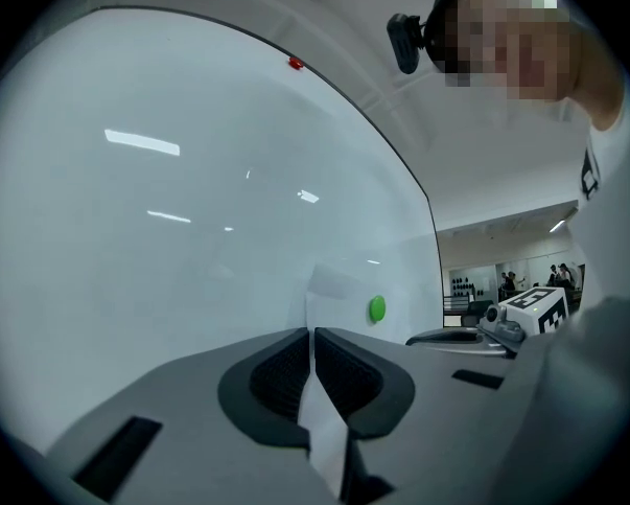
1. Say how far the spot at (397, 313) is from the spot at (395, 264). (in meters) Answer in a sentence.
The segment joining the spot at (397, 313) and the spot at (395, 264) has a length of 0.073 m.
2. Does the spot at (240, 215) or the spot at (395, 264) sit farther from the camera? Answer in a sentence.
In terms of distance to the camera, between the spot at (240, 215) and the spot at (395, 264) the larger belongs to the spot at (395, 264).
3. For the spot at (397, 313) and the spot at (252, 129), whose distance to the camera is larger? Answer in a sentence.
Between the spot at (397, 313) and the spot at (252, 129), the object deeper in the scene is the spot at (397, 313).
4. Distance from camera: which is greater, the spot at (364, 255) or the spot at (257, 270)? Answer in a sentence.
Of the spot at (364, 255) and the spot at (257, 270), the more remote from the camera is the spot at (364, 255).
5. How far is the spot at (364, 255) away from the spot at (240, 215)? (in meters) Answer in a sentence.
distance from the spot at (364, 255) to the spot at (240, 215) is roughly 0.130 m
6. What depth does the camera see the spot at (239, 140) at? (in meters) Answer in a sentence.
From where the picture was taken, the spot at (239, 140) is about 0.098 m away.
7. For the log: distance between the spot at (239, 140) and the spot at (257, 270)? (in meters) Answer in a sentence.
Measured point to point, the spot at (239, 140) and the spot at (257, 270) are 0.098 m apart.
